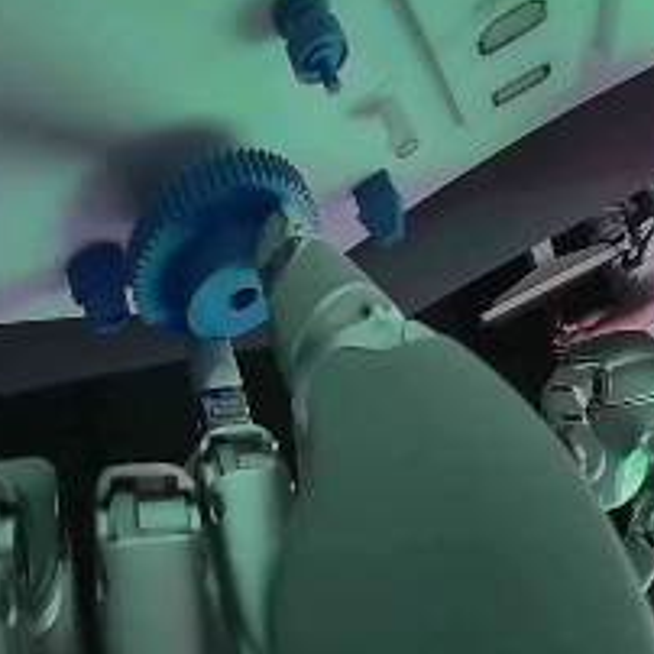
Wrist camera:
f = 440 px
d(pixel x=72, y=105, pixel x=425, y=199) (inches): 8.3
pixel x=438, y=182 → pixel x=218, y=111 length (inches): 5.9
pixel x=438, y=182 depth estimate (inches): 9.4
